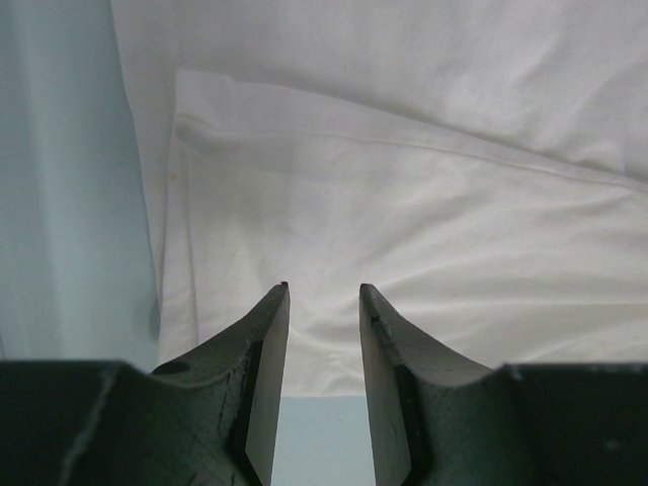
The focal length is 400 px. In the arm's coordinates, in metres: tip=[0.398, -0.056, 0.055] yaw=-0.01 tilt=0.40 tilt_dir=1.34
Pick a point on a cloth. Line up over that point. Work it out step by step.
Cloth: at (437, 152)
Spot straight below the gripper: (316, 249)
Gap right in the image ≈ 0.052 m
Gap up in the image ≈ 0.043 m
Image right, in the arm's axes = (cos(yaw), sin(yaw)) = (cos(-0.01), sin(-0.01)) = (1.000, -0.010)
Image up, in the arm's axes = (-sin(yaw), cos(yaw)) = (0.010, 1.000)
Move = gap right × image right + gap up × image up = 0.052 × (1.000, -0.010) + 0.043 × (0.010, 1.000) = (0.052, 0.042) m
Goal = tip + move = (0.398, -0.056) + (0.052, 0.042) = (0.450, -0.014) m
Length of the move = √(0.052² + 0.042²) = 0.067 m
Lined up to begin with (within 0.02 m)? 0.067 ≥ 0.02, so no
